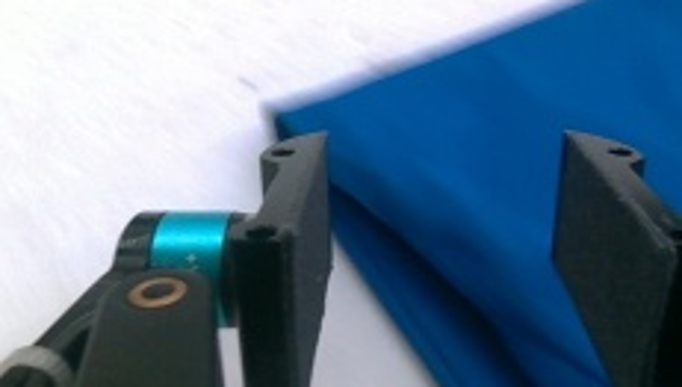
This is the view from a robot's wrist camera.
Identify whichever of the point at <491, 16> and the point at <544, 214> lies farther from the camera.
The point at <491, 16>
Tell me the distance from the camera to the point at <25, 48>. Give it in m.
0.179 m
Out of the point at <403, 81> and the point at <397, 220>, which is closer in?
The point at <397, 220>
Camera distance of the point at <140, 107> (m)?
0.173 m
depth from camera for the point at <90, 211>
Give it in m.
0.157 m
